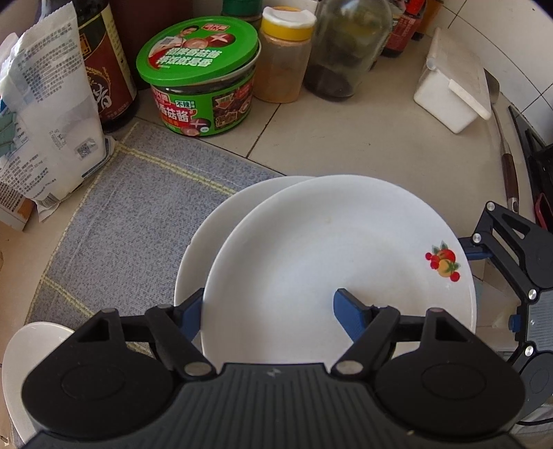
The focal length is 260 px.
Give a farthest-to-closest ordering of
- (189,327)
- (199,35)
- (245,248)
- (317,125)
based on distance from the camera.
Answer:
(317,125)
(199,35)
(245,248)
(189,327)

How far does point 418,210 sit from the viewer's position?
0.145m

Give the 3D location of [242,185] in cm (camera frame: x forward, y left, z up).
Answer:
(20.9, 2.6, 3.8)

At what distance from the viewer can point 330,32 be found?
0.589 ft

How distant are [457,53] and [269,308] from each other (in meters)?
0.447

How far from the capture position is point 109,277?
0.566 feet

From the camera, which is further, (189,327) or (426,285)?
(426,285)

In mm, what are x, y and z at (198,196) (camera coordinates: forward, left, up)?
(201, 61, 29)

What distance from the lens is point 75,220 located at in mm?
180

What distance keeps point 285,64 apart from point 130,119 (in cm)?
16.2

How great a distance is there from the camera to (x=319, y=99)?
25.6 cm

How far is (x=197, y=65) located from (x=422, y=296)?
0.226 meters

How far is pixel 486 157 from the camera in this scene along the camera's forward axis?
0.943 ft

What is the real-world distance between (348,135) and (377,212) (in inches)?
5.05

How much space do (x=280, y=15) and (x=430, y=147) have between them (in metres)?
0.228

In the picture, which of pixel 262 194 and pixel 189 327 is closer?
pixel 189 327

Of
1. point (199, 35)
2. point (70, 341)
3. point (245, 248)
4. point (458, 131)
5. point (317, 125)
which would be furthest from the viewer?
point (458, 131)

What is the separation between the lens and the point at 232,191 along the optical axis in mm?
206

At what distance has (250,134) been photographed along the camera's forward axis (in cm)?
22.9

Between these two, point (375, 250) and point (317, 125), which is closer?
point (375, 250)

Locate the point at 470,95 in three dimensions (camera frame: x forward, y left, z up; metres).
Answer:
(0.209, -0.238, 0.164)

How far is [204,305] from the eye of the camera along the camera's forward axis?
12.2 cm
